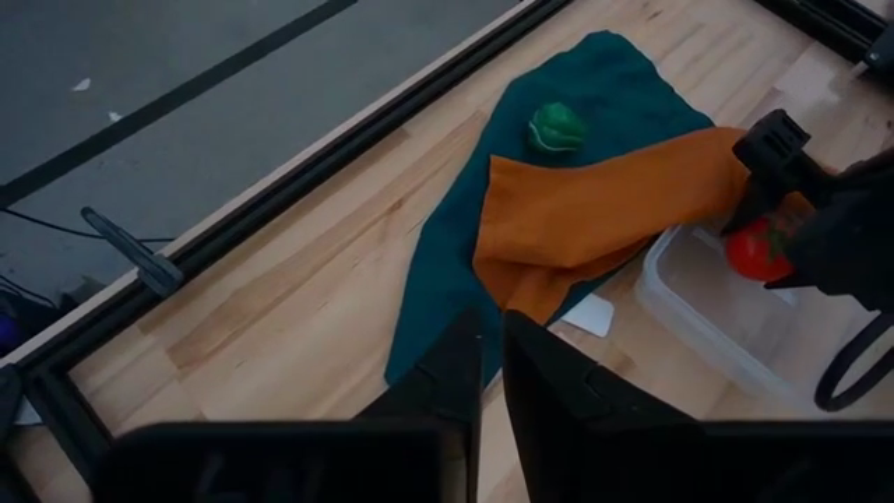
Prompt: If a loop walks image rows from top to bottom, which of the bright green toy fruit located at (556, 127) or the red tomato located at (756, 257) does it hit last?
Response: The red tomato

Prompt: Turning the picture a quarter turn clockwise, is the bright green toy fruit located at (556, 127) then above or below the red tomato located at (756, 257)?
Response: Above

Prompt: If the arm carries something sideways from the red tomato located at (756, 257) to the bright green toy fruit located at (556, 127), which direction does it move across the picture, right or left?
Response: Left

